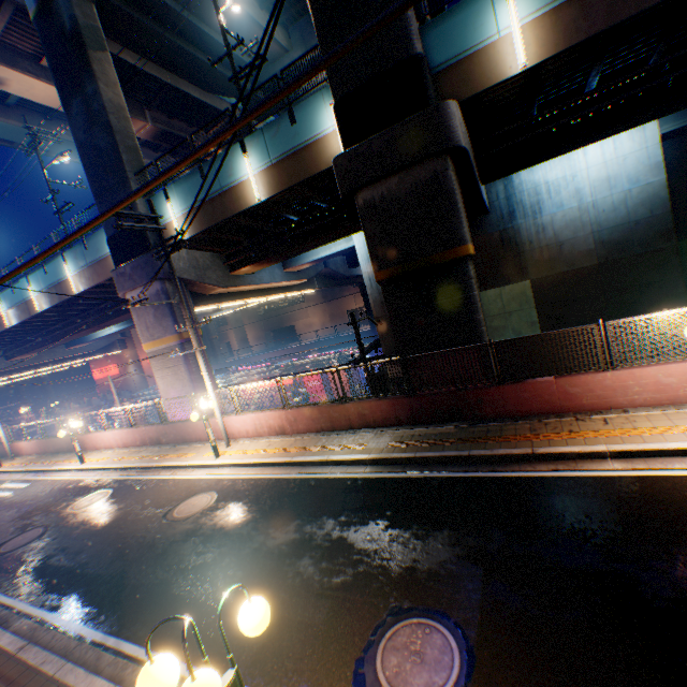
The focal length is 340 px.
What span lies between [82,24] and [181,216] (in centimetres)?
983

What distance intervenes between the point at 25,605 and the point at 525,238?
74.4 ft

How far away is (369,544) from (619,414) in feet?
22.2

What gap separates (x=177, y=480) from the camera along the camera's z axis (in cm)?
1244

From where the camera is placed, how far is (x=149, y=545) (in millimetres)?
8594

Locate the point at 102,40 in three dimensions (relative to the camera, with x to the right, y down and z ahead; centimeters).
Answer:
(-1171, -1473, 1669)

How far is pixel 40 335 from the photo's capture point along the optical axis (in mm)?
31266

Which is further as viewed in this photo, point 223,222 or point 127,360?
point 127,360

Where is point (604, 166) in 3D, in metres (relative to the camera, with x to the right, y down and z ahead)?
(12.29, -8.31, 16.16)

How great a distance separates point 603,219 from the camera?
16.6 metres

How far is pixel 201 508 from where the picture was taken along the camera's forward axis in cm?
983

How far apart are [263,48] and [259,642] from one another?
3385cm

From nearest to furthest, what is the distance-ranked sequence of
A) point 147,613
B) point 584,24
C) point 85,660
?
point 85,660, point 147,613, point 584,24

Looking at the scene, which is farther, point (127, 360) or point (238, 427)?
point (127, 360)

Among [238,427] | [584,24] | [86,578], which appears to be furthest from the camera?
[238,427]

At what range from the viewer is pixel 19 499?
50.0ft

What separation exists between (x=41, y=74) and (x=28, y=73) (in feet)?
2.66

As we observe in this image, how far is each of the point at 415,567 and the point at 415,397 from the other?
5517 mm

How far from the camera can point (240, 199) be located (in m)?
14.7

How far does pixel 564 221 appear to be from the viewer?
1727 cm

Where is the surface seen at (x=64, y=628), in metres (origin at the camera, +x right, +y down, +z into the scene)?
(-5.29, 5.41, 6.52)

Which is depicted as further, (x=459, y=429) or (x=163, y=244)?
(x=163, y=244)

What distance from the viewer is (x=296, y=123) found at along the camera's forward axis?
42.3 feet
